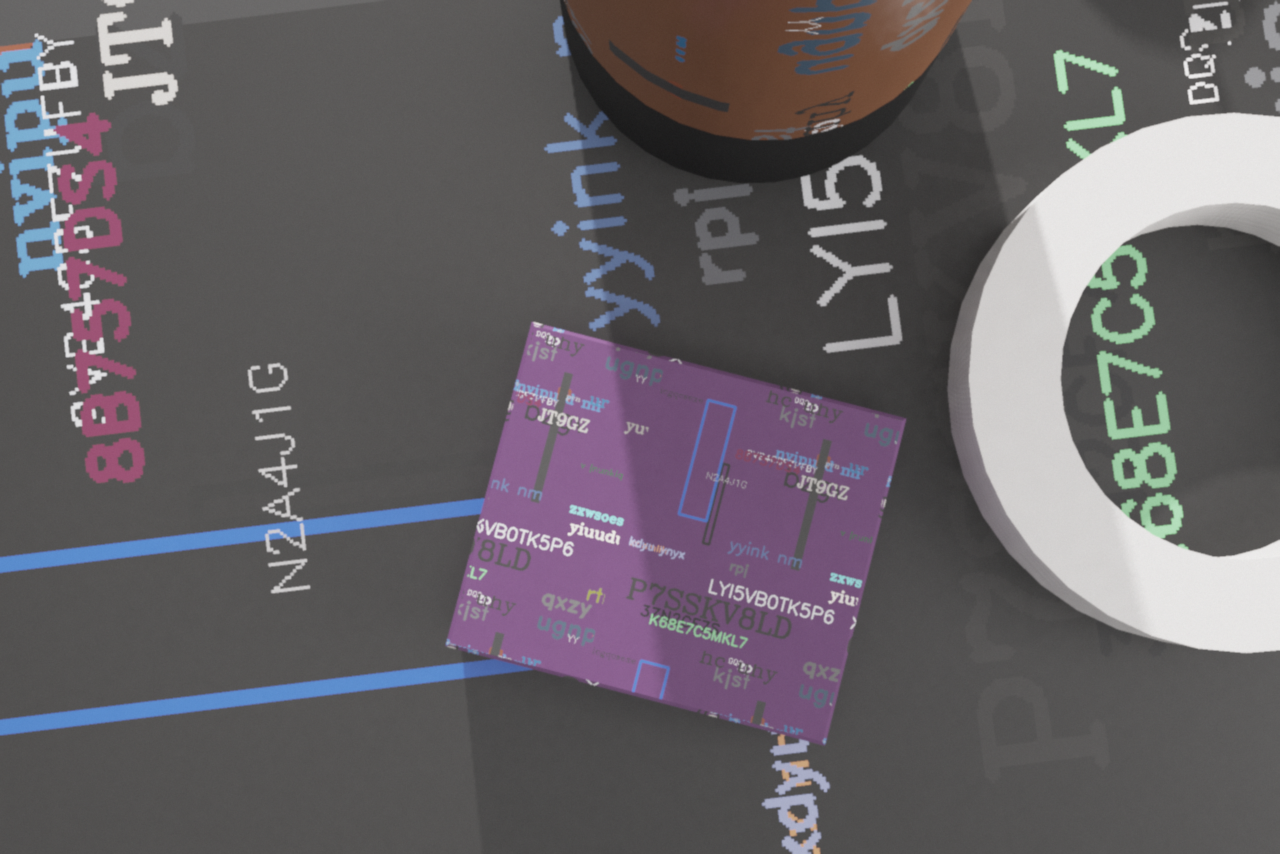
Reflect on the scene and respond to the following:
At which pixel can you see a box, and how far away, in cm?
(677,533), 33.4 cm

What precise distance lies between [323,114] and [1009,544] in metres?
0.183

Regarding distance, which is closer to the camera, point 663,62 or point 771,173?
point 663,62

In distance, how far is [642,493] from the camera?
0.334 meters

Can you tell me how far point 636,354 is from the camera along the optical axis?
336mm

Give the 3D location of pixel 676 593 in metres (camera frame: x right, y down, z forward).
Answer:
(0.008, 0.035, 0.333)

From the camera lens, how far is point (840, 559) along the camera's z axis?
1.093 feet

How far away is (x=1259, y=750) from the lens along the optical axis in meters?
0.358

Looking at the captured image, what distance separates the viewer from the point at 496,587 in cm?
33.3

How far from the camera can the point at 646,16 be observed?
0.273 m

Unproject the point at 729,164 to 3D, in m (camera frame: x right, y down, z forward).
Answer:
(0.020, -0.057, 0.351)

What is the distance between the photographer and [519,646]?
13.07 inches

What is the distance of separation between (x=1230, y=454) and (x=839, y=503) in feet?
0.318

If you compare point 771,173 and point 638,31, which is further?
point 771,173

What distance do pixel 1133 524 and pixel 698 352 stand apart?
0.102 metres

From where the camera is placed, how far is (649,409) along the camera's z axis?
13.20 inches

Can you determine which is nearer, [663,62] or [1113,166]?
[663,62]

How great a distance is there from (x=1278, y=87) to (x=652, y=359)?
16.1cm
